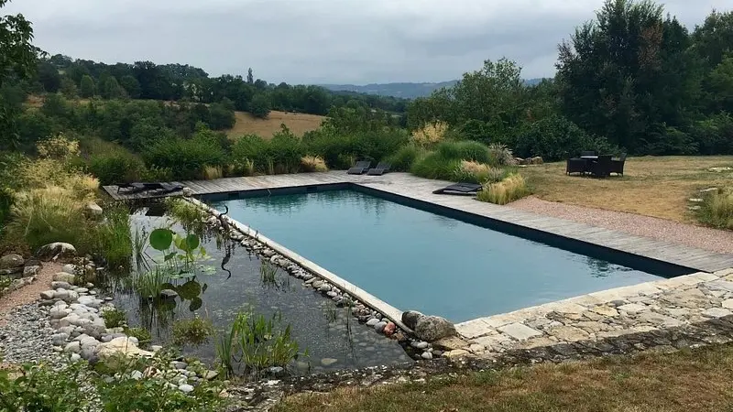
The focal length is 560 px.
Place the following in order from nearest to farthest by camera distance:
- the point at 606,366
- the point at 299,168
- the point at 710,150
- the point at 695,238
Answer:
the point at 606,366 → the point at 695,238 → the point at 299,168 → the point at 710,150

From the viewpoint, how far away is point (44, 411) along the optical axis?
222 cm

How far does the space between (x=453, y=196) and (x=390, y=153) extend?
188 inches

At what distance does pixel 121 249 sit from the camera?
653 centimetres

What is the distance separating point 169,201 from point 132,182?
2.75 metres

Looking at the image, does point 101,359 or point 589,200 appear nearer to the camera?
point 101,359

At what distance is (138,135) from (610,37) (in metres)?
17.5

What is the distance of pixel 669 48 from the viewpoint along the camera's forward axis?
19047 mm

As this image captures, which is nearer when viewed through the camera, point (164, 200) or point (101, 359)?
point (101, 359)

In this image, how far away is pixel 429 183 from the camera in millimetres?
12328

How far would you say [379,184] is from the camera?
1230 cm

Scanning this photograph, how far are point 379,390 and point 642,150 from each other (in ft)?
61.7

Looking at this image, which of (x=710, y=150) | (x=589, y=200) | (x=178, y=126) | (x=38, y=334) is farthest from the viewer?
(x=178, y=126)

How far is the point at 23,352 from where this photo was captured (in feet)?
12.7

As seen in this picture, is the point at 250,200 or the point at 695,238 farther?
the point at 250,200

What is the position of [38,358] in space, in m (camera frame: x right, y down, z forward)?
(-2.23, 1.04, 3.77)

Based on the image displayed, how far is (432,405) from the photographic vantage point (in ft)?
10.0

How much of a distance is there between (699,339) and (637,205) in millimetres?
5691

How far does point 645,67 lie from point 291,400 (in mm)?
19155

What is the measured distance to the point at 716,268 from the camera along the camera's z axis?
5742 millimetres

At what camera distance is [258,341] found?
4336 millimetres

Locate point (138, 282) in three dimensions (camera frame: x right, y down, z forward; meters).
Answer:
(-2.30, 0.77, 5.62)

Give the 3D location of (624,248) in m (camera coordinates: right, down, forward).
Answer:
(3.11, 0.51, 6.70)
